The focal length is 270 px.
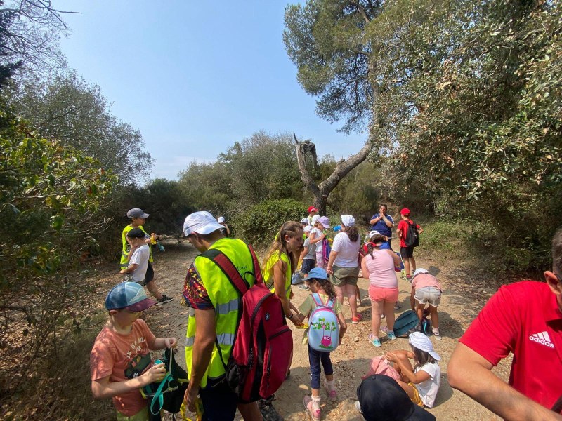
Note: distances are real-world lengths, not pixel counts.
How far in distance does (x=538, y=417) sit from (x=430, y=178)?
507 centimetres

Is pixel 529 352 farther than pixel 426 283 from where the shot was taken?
No

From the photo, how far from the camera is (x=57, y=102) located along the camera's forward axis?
8.46 m

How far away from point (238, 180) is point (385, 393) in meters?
15.5

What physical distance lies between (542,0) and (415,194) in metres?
11.8

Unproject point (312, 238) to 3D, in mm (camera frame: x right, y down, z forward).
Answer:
(698, 635, 6074)

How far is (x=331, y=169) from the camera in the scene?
16.5 metres

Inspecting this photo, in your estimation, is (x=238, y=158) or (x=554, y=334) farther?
(x=238, y=158)

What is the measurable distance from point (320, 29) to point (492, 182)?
432 inches

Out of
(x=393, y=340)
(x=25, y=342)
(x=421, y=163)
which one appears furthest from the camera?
(x=421, y=163)

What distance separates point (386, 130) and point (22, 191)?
18.6 feet

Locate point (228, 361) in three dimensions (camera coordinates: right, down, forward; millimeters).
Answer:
(-330, 949, 1714)

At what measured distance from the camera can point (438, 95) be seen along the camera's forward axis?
15.4 ft

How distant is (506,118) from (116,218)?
11672 mm

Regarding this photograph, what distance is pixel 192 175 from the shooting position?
73.9 ft

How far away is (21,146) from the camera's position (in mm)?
2385

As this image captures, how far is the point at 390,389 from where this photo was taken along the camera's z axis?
5.50 feet

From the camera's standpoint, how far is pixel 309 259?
6488 mm

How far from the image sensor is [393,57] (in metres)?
5.69

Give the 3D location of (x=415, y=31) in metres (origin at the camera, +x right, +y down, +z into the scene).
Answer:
(2.64, -3.52, 5.33)

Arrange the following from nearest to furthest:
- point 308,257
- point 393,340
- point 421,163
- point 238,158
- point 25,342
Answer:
point 25,342 → point 393,340 → point 421,163 → point 308,257 → point 238,158

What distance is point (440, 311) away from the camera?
16.9 ft

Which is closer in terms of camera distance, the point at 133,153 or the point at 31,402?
the point at 31,402
